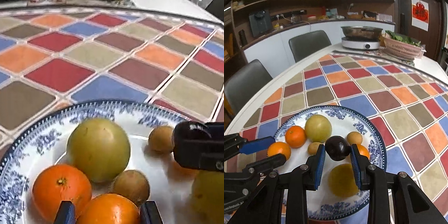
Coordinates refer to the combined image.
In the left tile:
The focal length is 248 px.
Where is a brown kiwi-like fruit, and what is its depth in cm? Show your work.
Location: (131, 187)
Edge pixels: (115, 177), (149, 194)
Apparent size = √((149 - 115)² + (194 - 177)²) = 38 px
Physical size ≈ 2.7 cm
Depth = focal length · physical size / apparent size = 248 · 2.7 / 38 = 17.6 cm
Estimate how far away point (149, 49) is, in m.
0.38
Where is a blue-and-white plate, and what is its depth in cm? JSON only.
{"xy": [13, 178], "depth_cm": 17.4}
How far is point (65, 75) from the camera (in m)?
0.30
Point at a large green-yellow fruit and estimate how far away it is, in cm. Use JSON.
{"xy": [99, 150], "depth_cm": 17.0}
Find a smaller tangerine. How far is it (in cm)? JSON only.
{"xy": [62, 192], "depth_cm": 15.0}
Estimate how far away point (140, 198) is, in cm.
16.6
